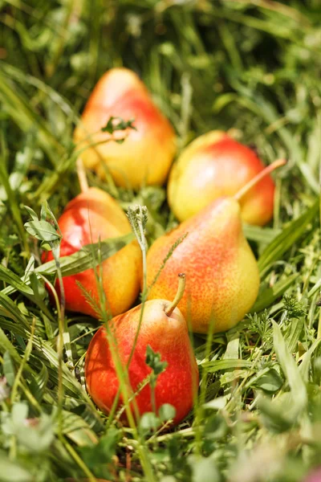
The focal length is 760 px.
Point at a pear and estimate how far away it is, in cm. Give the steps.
Position in the image: (209, 264)
Edge pixels: (193, 330), (275, 161)
Size in pixels = √((275 - 193)² + (330 - 161)²) = 188 px
Physical size ≈ 10.0 cm
Distance = focal length · physical size / size in pixels = 760 · 10.0 / 188 = 40.4 cm
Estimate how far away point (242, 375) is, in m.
0.376
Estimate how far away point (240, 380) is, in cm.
38.1
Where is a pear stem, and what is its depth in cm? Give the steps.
Position in the image: (258, 178)
Edge pixels: (234, 198), (284, 159)
Size in pixels = √((284 - 234)² + (198 - 159)²) = 63 px
Physical size ≈ 3.7 cm
Distance = focal length · physical size / size in pixels = 760 · 3.7 / 63 = 44.6 cm
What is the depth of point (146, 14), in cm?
57.3
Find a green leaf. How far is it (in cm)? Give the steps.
Position in the image: (87, 256)
Edge pixels: (37, 271), (133, 238)
Size in pixels = √((133 - 37)² + (271 - 238)²) = 102 px
Physical size ≈ 5.4 cm
Distance = focal length · physical size / size in pixels = 760 · 5.4 / 102 = 40.2 cm
